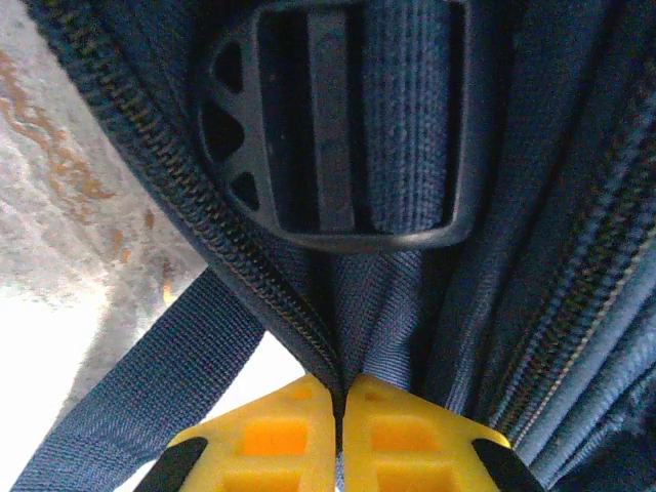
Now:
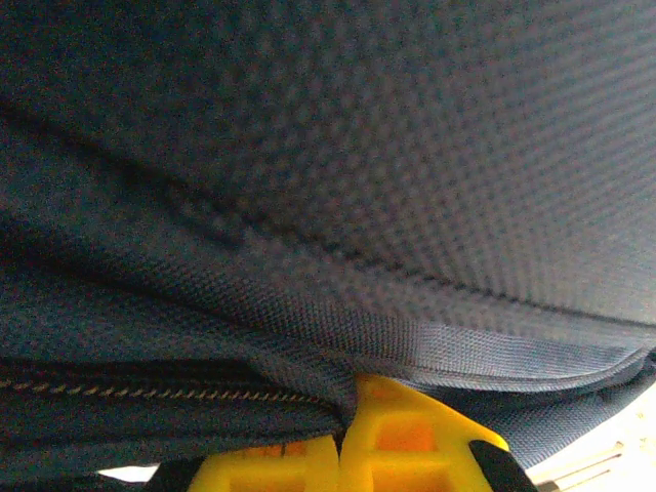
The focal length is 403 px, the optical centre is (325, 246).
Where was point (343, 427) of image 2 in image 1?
on the gripper
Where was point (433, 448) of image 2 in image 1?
on the gripper
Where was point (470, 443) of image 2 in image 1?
on the gripper
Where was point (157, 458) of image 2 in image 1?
on the gripper
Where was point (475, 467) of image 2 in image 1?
on the gripper
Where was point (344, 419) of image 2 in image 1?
on the gripper
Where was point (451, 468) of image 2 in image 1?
on the gripper
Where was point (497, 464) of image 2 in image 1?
on the gripper
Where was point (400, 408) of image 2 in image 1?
on the gripper
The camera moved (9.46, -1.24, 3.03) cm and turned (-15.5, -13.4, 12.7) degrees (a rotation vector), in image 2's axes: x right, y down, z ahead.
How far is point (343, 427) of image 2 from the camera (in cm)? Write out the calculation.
In image 1: it moves with the camera, so can't triangulate
Estimated depth ≈ 6.8 cm
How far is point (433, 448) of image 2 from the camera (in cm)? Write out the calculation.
In image 1: it moves with the camera, so can't triangulate
Estimated depth ≈ 6.4 cm
